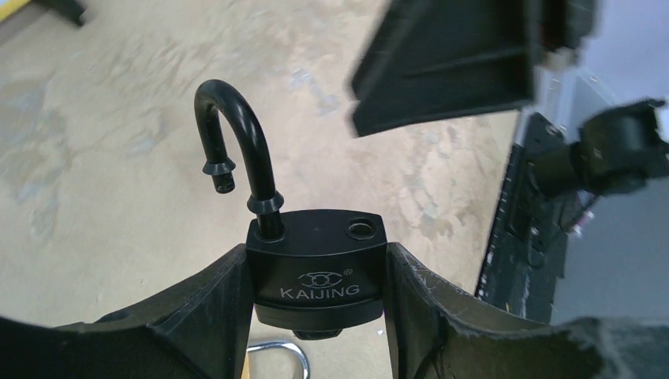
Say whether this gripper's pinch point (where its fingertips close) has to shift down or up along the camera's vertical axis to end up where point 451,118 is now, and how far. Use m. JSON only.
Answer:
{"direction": "up", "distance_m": 0.058}

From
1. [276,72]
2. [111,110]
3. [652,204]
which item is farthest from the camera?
[652,204]

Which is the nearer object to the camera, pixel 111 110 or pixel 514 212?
pixel 111 110

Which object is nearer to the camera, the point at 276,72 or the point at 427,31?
the point at 427,31

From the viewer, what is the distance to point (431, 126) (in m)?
0.406

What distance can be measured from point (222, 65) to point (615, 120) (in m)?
0.394

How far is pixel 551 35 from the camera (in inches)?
5.19

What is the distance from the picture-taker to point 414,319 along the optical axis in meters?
0.091

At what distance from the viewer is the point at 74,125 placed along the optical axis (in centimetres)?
24.5

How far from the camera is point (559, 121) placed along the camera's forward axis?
1.713 feet

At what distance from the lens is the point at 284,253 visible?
0.119 m

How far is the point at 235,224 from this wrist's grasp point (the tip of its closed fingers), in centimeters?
15.3

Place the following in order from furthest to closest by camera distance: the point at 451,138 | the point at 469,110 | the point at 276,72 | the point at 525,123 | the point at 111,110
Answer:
the point at 525,123
the point at 451,138
the point at 276,72
the point at 111,110
the point at 469,110

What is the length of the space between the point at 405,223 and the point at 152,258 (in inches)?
9.19

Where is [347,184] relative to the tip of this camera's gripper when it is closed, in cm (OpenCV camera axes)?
(1.6, -3.3, 18.8)

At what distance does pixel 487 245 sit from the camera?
405mm

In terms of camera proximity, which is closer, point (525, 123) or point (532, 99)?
point (532, 99)

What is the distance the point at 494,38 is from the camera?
0.130 m

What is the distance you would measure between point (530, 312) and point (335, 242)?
375 mm

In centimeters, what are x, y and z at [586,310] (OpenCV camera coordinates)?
(32.8, 15.7, 44.6)

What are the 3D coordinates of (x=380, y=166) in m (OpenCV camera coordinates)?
(0.043, -0.028, 0.359)

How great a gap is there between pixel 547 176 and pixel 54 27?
0.521m

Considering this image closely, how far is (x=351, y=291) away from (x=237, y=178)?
19.5cm

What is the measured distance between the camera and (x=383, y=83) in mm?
147

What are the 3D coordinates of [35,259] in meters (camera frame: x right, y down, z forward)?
(-0.198, 0.043, 0.219)

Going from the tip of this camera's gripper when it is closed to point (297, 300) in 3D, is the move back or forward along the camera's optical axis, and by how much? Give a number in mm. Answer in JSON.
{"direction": "back", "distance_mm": 25}

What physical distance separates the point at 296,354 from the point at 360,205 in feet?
0.475
